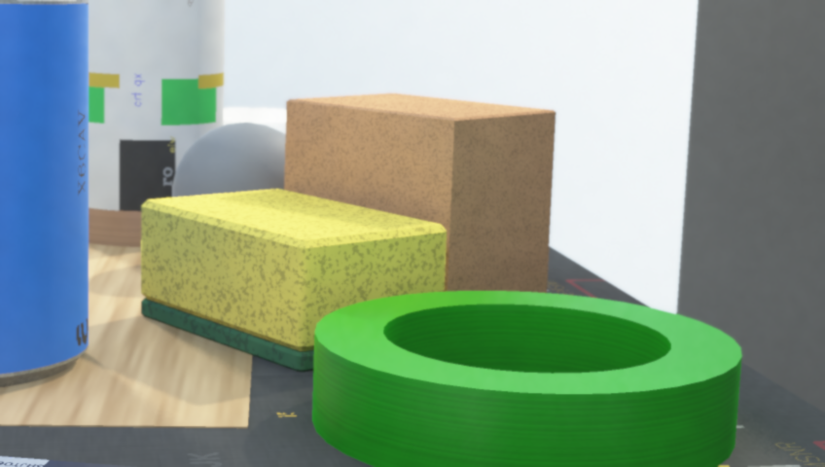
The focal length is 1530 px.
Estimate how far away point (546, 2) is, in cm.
351.9
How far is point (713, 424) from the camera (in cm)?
37.4
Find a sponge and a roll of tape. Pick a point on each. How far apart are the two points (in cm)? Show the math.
Sponge: pixel (277, 266), depth ≈ 45.2 cm
Roll of tape: pixel (519, 411), depth ≈ 35.1 cm
Difference in the image plane ≈ 7.1 cm
Depth difference = 45.2 - 35.1 = 10.1 cm
Straight-line distance = √(difference in the image plane² + depth difference²) = √(7.1² + 10.1²) = 12.3 cm
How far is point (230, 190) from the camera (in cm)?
56.9
